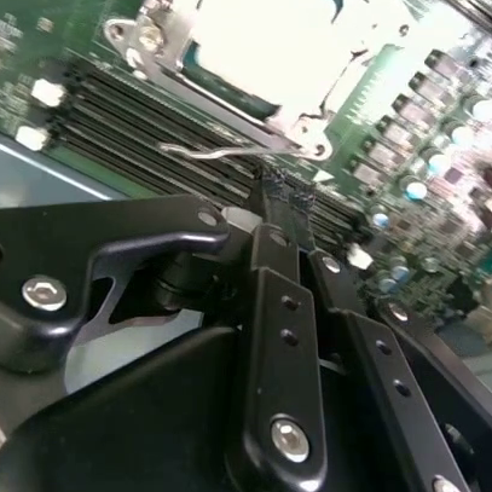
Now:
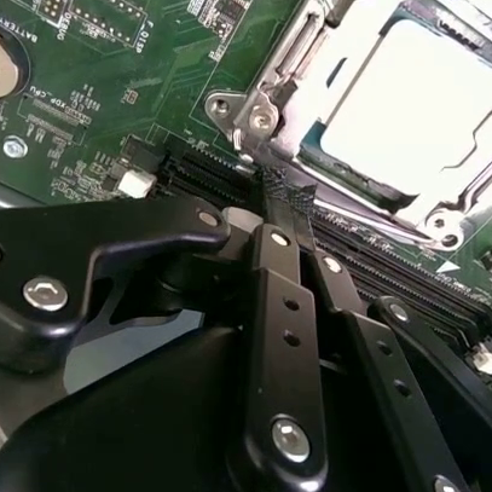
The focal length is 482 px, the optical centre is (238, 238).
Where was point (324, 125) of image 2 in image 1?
[198, 43]
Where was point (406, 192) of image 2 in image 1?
[273, 103]
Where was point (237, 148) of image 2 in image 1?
[132, 65]
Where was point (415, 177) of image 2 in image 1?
[277, 88]
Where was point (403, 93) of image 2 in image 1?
[255, 14]
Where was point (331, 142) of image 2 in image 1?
[208, 58]
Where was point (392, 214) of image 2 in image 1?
[265, 124]
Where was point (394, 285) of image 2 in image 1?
hidden
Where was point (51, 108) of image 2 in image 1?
out of view
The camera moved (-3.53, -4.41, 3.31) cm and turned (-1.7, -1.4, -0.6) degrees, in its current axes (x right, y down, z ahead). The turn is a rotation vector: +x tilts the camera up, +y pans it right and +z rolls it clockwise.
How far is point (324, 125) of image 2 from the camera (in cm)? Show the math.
In image 1: (198, 43)
Lens distortion: small
With the camera's turn undone = (198, 43) rotated by (1.7, 1.4, 0.6) degrees = (212, 26)
Disparity in x = 212 − 324 = -112 px
Pixels from centre = 212 − 238 = -26 px
Depth = (focal length × move right − pixels from centre × move ahead) ÷ disparity = (482 × (-3.53) − (-26) × 3.31) ÷ (-112) = (-1701.46 − (-86.06)) ÷ (-112) = -1615.4 ÷ (-112) = 14.4 cm
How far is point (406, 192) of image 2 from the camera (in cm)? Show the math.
In image 1: (273, 103)
Lens distortion: small
With the camera's turn undone = (273, 103) rotated by (1.7, 1.4, 0.6) degrees = (287, 88)
Disparity in x = 287 − 406 = -119 px
Pixels from centre = 287 − 238 = 49 px
Depth = (focal length × move right − pixels from centre × move ahead) ÷ disparity = (482 × (-3.53) − 49 × 3.31) ÷ (-119) = (-1701.46 − 162.19) ÷ (-119) = -1863.65 ÷ (-119) = 15.7 cm
